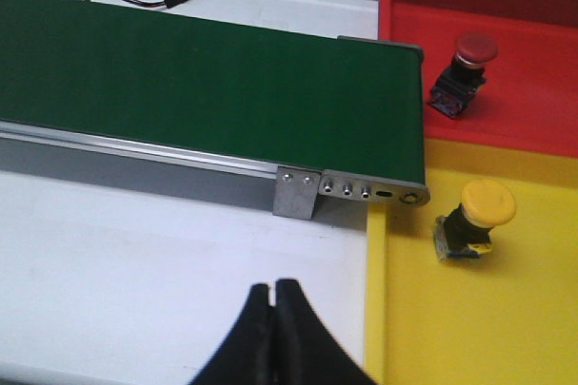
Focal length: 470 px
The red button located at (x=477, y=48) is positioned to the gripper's right.
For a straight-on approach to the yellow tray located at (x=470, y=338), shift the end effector 14.4 cm right and 15.5 cm down.
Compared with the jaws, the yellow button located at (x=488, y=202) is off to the right.
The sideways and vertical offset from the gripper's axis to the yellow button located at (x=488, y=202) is 14.8 cm right and 5.2 cm down.
